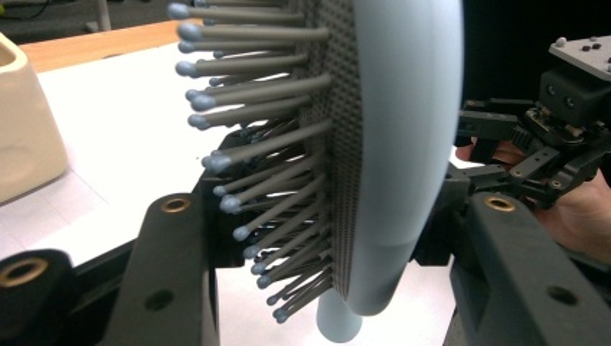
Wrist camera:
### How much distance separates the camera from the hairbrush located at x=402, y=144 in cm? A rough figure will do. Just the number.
6

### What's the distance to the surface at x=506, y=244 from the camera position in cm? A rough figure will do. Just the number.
6

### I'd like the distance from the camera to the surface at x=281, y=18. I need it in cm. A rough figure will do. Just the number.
7

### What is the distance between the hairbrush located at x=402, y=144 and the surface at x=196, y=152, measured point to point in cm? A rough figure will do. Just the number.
31

